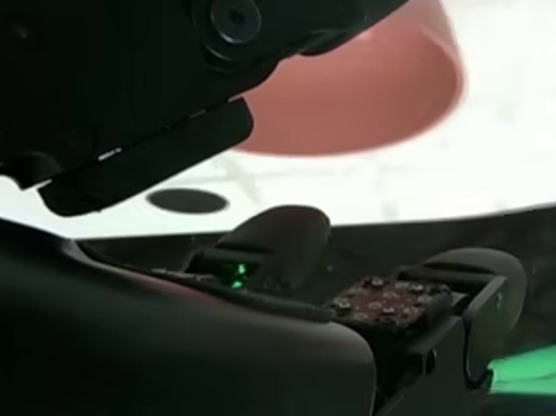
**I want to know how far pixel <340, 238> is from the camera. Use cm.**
Its depth is about 82 centimetres.

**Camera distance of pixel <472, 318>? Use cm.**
Maybe 12 centimetres.

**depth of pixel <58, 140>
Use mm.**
Estimated at 81 millimetres.

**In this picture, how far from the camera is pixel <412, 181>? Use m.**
Maybe 0.50 metres.

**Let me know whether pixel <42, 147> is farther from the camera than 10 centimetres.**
no

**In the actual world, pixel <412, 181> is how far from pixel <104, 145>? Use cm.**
Roughly 43 centimetres in a straight line.

